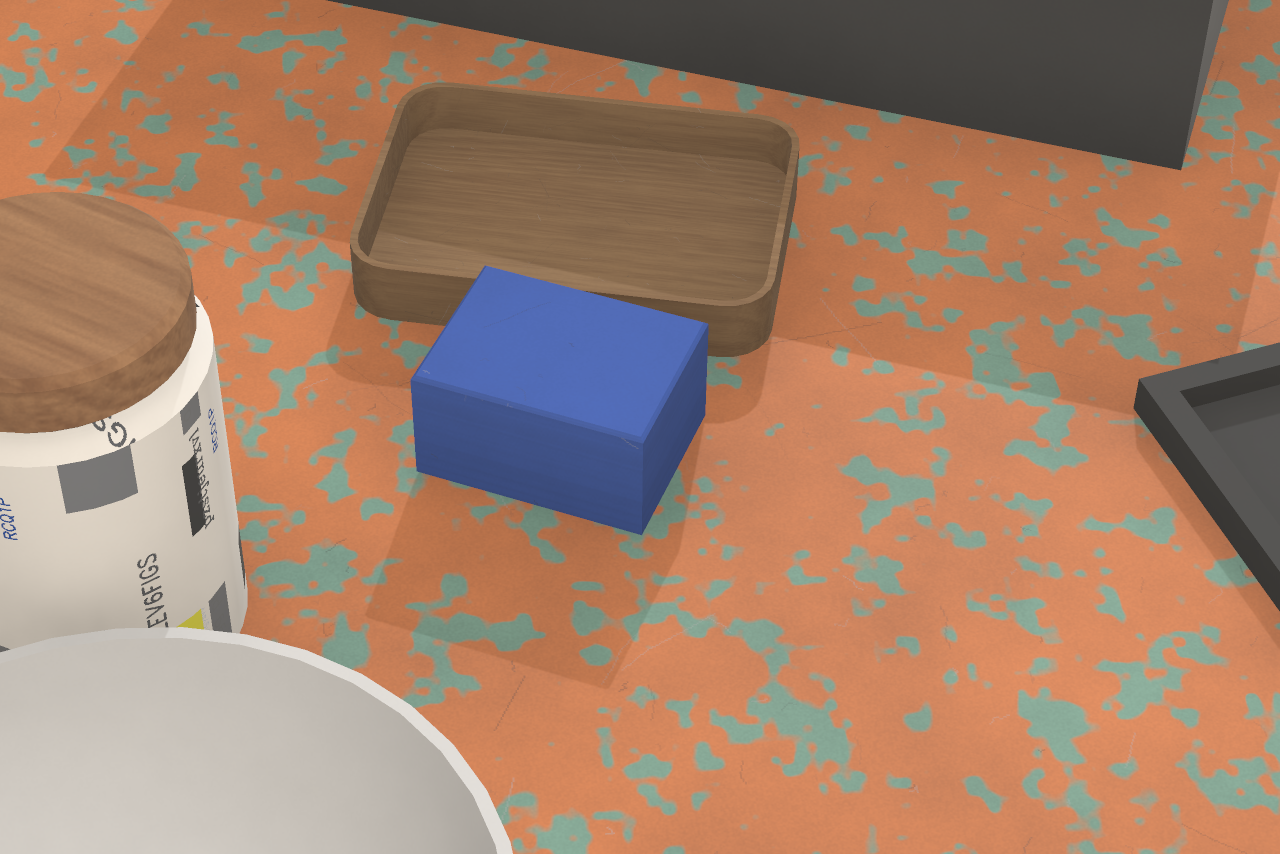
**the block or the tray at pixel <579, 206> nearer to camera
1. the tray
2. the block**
2. the block

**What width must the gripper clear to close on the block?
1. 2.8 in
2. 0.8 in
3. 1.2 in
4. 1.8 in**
1. 2.8 in

